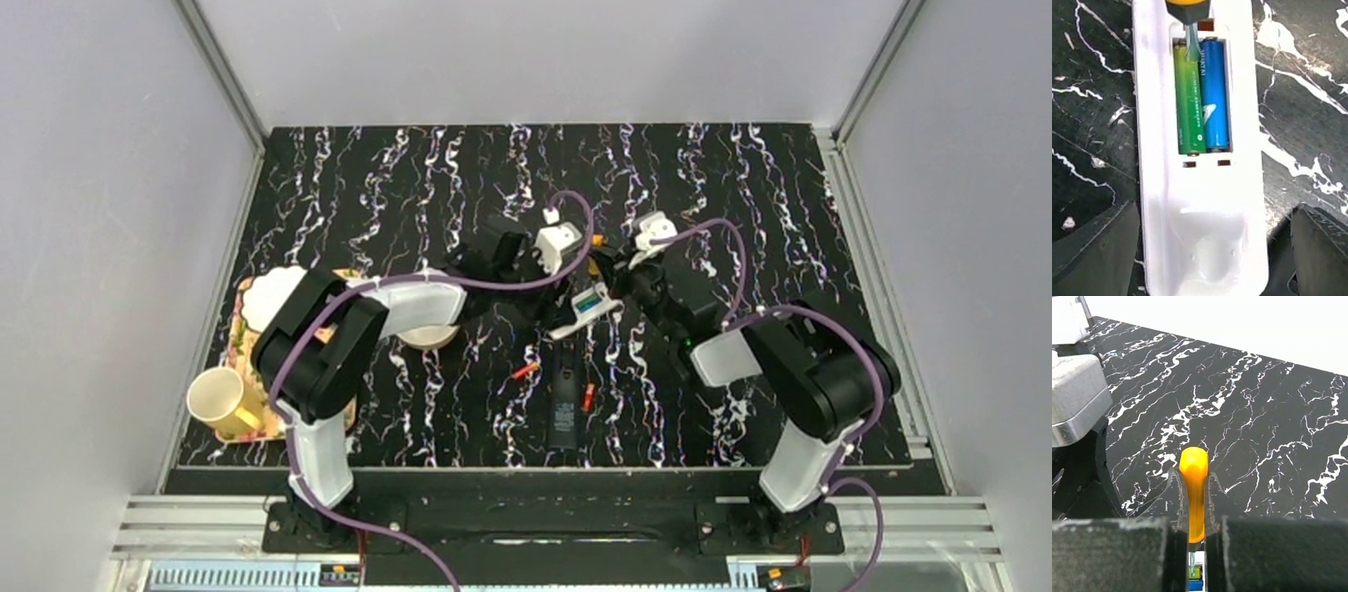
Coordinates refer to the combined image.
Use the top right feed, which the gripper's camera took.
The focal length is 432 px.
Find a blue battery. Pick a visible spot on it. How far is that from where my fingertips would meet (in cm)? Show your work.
Where the fingertips would meet: pixel (1212, 214), depth ~ 14.9 cm
Blue battery: pixel (1214, 94), depth ~ 17.0 cm
Forward = object depth - fingertip depth = 17.0 - 14.9 = 2.1 cm
Right of the fingertips ~ 0.1 cm
Down from the fingertips ~ -4.5 cm
Distance = sqrt(forward**2 + right**2 + down**2) = sqrt(2.1**2 + 0.1**2 + (-4.5)**2) = 5.0 cm
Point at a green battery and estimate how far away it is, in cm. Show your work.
Location: (1188, 99)
Edge pixels: (1184, 39), (1192, 153)
Size in pixels = sqrt((1192 - 1184)**2 + (153 - 39)**2) = 114 px
Physical size ~ 4.5 cm
Depth = focal length * physical size / size in pixels = 432 * 4.5 / 114 = 17.1 cm
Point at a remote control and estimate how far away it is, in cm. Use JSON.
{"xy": [1195, 177], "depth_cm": 16.6}
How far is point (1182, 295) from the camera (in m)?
0.164
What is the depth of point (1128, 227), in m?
0.137
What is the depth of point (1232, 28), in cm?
17.3
